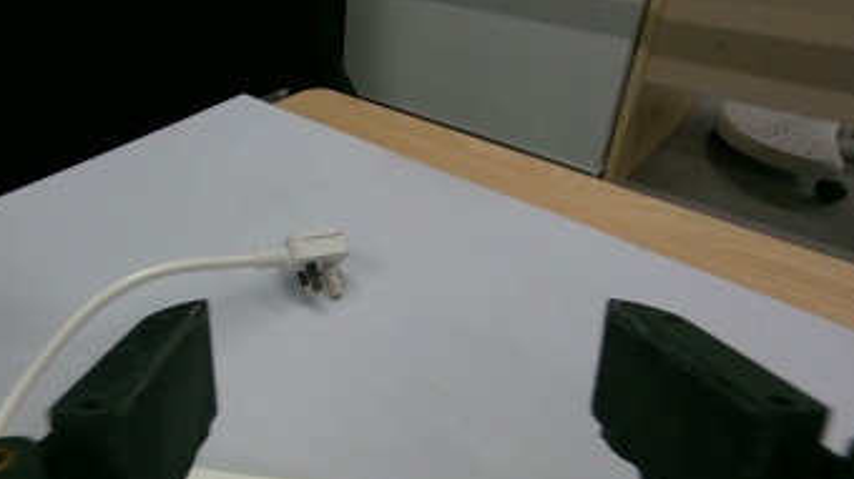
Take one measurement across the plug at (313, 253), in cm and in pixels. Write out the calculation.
Real size ~ 3.5 cm
Edges: (313, 231), (313, 294)
Apparent size = 294 - 231 = 63 px
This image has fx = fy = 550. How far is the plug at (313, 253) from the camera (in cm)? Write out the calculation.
Distance = focal length * real size / apparent size = 550 * 3.5 / 63 = 30.6 cm
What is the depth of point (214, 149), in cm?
47.0
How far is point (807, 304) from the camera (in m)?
0.32
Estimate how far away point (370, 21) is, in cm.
163.3
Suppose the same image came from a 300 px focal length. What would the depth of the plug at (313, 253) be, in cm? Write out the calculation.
Distance = focal length * real size / apparent size = 300 * 3.5 / 63 = 16.7 cm
